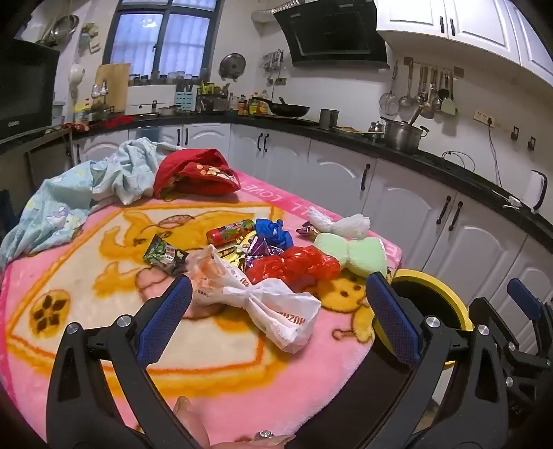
Prompt: The pink cartoon blanket @ (x=214, y=376) to the red garment @ (x=197, y=173), how far in centimeters?
Response: 43.4

Prompt: hey which is further back, the green sponge @ (x=352, y=254) or the white knotted plastic bag @ (x=273, y=304)
Response: green sponge

Prompt: Does the camera see the spot at pixel (x=325, y=280) from a shorter distance than the pink cartoon blanket @ (x=214, y=376)?
Response: nope

Prompt: The blue bag @ (x=273, y=233) closer than the red garment @ (x=197, y=173)?
Response: yep

Prompt: Can you tell me whether the red candy tube @ (x=230, y=232) or the red plastic bag @ (x=293, y=267) is closer to the camera?
Response: red plastic bag

Prompt: Judging from the image, how far is the green sponge @ (x=352, y=254) from the red candy tube @ (x=230, y=232) in centimeters?
Response: 21.2

Prompt: I want the depth gap: how far behind the spot at pixel (x=161, y=247) is the spot at pixel (x=234, y=52) in centimeters?
Response: 143.0

